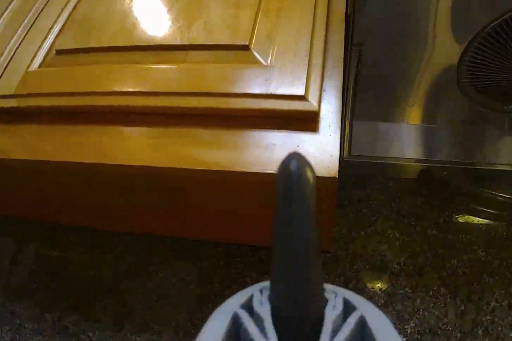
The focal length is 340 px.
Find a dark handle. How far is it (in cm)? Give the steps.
Location: (295, 234)
Edge pixels: (270, 291), (323, 287)
Apparent size = √((323 − 270)² + (291 − 287)²) = 53 px
Real size ≈ 1.6 cm
Distance from the camera = focal length × real size / apparent size = 340 × 1.6 / 53 = 10.3 cm
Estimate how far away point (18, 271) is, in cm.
58.7
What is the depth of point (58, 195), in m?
0.46
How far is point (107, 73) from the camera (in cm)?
35.9
